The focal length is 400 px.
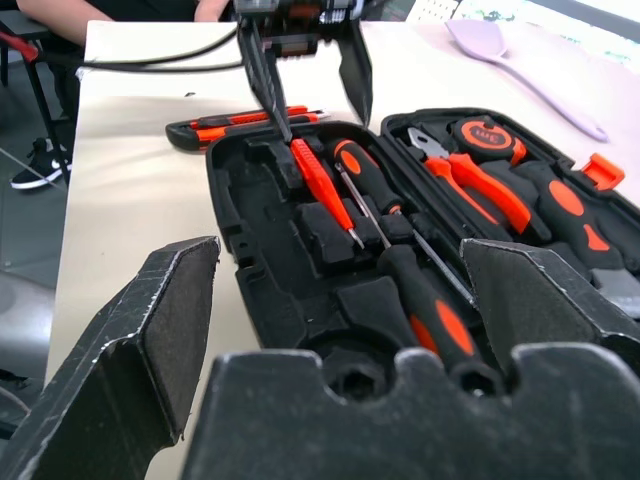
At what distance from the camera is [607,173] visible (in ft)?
1.044

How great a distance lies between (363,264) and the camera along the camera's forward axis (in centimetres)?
24.3

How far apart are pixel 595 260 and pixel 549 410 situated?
0.254 meters

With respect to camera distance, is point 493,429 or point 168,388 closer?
point 493,429

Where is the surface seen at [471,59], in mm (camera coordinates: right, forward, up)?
(218, 550, 250)

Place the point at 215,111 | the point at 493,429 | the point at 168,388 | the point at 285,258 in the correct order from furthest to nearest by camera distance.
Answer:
the point at 215,111, the point at 285,258, the point at 168,388, the point at 493,429

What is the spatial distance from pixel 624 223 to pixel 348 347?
0.233 metres

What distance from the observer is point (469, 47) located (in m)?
0.564

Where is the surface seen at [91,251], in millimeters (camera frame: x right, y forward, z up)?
(-139, 245, -8)

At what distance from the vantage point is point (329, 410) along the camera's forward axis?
4.6 centimetres

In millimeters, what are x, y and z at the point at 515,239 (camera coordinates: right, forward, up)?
(138, 272, -1)

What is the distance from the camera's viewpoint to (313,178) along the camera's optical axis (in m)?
0.279

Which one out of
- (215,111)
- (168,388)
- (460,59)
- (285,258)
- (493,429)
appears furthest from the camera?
(460,59)

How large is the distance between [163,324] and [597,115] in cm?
55.2

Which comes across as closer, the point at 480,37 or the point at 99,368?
the point at 99,368

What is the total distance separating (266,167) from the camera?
30.9 cm

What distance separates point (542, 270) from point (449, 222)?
0.632 feet

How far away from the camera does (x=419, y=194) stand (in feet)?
0.914

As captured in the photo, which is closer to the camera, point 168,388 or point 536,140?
point 168,388

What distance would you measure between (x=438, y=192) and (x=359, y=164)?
62 mm

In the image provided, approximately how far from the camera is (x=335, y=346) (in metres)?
0.194

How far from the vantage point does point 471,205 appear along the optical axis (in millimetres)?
273

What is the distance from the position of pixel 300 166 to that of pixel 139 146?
143 millimetres
